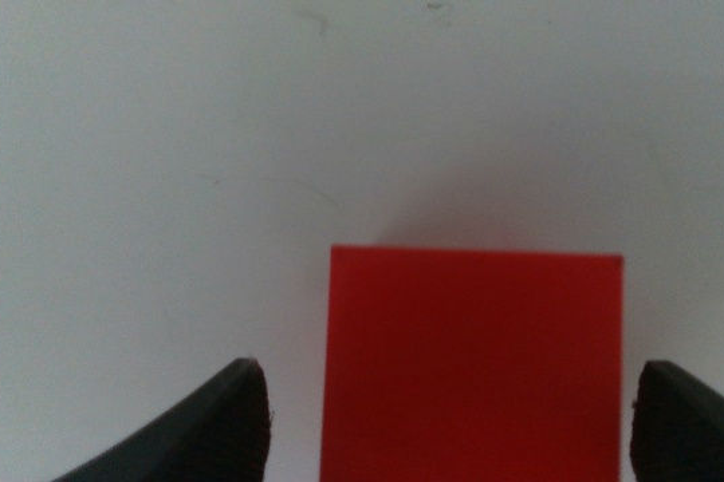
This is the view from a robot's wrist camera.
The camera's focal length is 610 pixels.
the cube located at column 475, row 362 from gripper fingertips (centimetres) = 1.6
